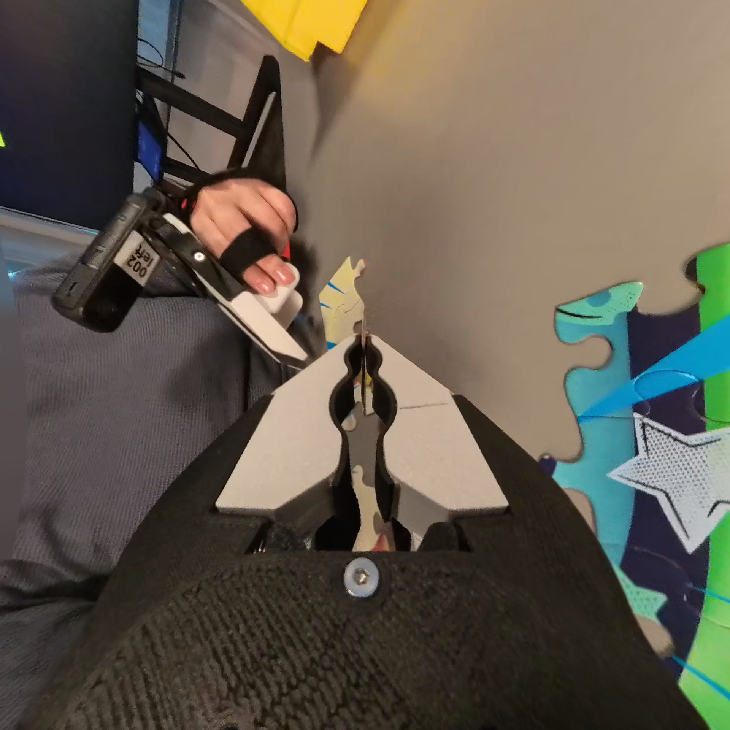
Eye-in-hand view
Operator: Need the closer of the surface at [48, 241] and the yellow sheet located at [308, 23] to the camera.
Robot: the yellow sheet located at [308, 23]
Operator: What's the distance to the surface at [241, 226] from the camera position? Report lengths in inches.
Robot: 8.7 inches
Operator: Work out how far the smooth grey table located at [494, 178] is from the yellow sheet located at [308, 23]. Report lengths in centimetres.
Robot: 25.8 centimetres
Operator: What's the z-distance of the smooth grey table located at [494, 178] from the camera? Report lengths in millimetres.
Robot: 153 millimetres
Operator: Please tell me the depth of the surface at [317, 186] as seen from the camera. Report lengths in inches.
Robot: 12.6 inches
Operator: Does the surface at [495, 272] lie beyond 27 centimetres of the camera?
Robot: no
